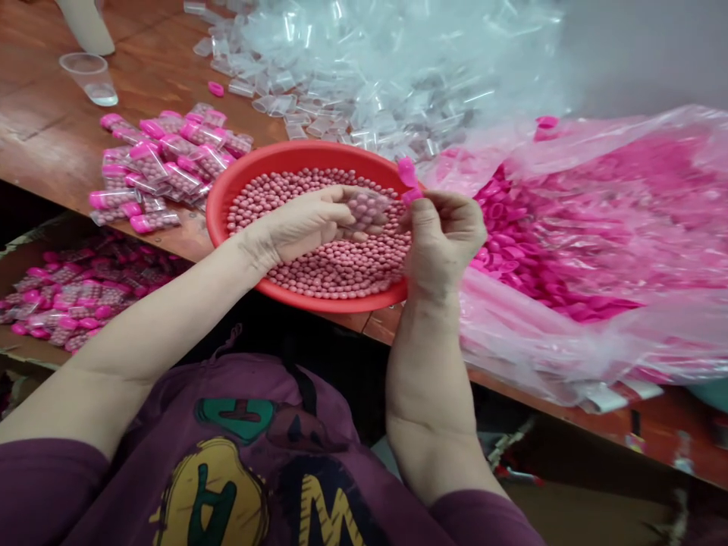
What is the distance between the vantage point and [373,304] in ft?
1.005

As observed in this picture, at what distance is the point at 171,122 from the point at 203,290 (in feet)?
1.313

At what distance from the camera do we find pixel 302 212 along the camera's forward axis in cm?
20.7

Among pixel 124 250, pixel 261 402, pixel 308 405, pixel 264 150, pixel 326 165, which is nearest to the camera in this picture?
pixel 261 402

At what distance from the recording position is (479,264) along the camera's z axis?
56.2 centimetres

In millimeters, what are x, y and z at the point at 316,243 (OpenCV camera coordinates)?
(-51, -44, 266)

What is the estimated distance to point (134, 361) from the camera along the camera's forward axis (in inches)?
6.08

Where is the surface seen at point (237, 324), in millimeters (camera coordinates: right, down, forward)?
(-248, 141, 438)

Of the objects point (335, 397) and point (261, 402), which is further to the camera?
point (335, 397)

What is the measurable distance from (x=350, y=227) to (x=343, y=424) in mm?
367

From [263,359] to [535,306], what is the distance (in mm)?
463

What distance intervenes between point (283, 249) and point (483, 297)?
0.398m

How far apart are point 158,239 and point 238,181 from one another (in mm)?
180

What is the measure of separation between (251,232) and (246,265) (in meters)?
0.042

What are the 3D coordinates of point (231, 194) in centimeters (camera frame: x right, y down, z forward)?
(-17.5, -14.5, 28.7)

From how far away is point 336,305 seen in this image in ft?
0.934

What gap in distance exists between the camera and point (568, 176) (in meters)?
0.557

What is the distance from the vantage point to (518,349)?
1.513ft

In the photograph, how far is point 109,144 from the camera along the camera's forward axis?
0.289 meters

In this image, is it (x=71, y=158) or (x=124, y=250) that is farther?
(x=124, y=250)

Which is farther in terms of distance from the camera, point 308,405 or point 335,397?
point 335,397

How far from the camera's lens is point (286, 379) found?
0.340 m

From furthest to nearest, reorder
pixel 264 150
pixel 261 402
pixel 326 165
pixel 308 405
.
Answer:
pixel 326 165
pixel 308 405
pixel 264 150
pixel 261 402
